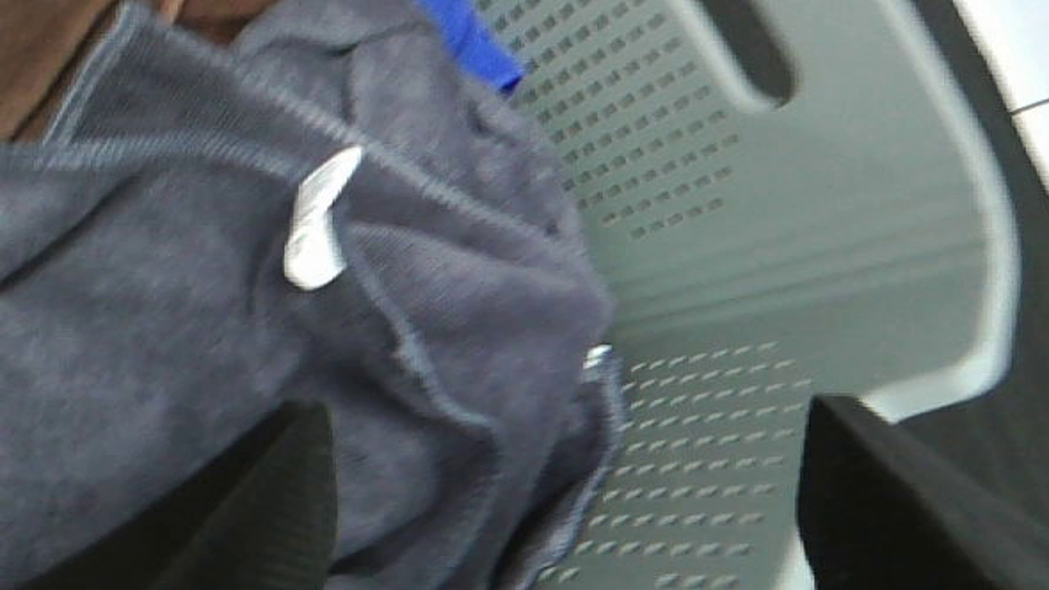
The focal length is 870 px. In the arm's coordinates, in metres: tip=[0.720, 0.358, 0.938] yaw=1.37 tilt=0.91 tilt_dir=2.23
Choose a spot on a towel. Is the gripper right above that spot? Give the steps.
Towel: at (198, 377)
Where the gripper would land: (202, 469)
Offset right in the image ≈ -0.004 m
Offset up in the image ≈ 0.023 m
Image right, in the arm's axes = (cos(yaw), sin(yaw)) = (cos(1.37), sin(1.37)) = (0.199, 0.980)
Image up, in the arm's axes = (-sin(yaw), cos(yaw)) = (-0.980, 0.199)
Move = offset right · image right + offset up · image up = -0.004 · (0.199, 0.980) + 0.023 · (-0.980, 0.199) = (-0.023, 0.001) m
Target = tip + move = (0.720, 0.358) + (-0.023, 0.001) = (0.697, 0.359) m
Distance to move = √((-0.023)² + 0.001²) = 0.023 m
Lined up (within 0.02 m)? 0.023 ≥ 0.02, so no
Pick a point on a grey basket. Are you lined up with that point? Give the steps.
Grey basket: at (747, 199)
Where the gripper would land: (202, 469)
Offset right in the image ≈ 0.176 m
Offset up in the image ≈ 0.100 m
Image right, in the arm's axes = (cos(yaw), sin(yaw)) = (cos(1.37), sin(1.37)) = (0.199, 0.980)
Image up, in the arm's axes = (-sin(yaw), cos(yaw)) = (-0.980, 0.199)
Move = offset right · image right + offset up · image up = 0.176 · (0.199, 0.980) + 0.100 · (-0.980, 0.199) = (-0.063, 0.192) m
Target = tip + move = (0.720, 0.358) + (-0.063, 0.192) = (0.657, 0.550) m
Distance to move = √((-0.063)² + 0.192²) = 0.202 m
Lined up (within 0.02 m)? 0.202 ≥ 0.02, so no
